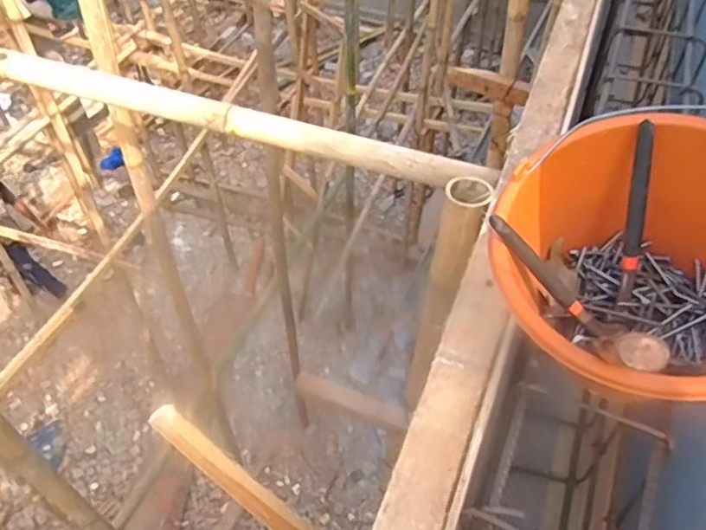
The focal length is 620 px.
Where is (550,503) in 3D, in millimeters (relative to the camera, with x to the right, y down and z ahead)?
(309, 373, 966)

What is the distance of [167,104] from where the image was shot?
1.093 metres

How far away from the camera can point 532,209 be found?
1.820 feet

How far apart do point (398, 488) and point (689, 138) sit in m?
0.387

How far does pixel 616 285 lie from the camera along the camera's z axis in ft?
1.926

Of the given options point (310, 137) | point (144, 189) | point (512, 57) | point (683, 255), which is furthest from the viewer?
point (144, 189)

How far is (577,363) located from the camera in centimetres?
44.1

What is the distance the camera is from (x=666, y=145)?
55.0 centimetres

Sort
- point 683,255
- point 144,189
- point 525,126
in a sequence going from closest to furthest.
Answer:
point 683,255 < point 525,126 < point 144,189

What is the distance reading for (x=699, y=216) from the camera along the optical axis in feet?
1.863

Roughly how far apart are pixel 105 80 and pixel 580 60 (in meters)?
0.808

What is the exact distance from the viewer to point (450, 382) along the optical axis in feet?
1.911

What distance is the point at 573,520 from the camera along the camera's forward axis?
3.013 feet

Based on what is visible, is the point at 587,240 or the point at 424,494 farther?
the point at 587,240

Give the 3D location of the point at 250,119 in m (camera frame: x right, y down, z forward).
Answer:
(-0.173, -0.245, 1.042)

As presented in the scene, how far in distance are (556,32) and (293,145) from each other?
464 millimetres

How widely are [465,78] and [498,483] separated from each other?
4.919 ft

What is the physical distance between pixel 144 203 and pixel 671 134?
1708 millimetres

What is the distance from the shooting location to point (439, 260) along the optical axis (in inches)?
32.98

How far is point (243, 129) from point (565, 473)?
30.30 inches

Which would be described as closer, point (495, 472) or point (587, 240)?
point (495, 472)

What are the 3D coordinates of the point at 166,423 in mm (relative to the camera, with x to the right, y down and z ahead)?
(-204, 173, 674)

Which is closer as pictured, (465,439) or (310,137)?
(465,439)
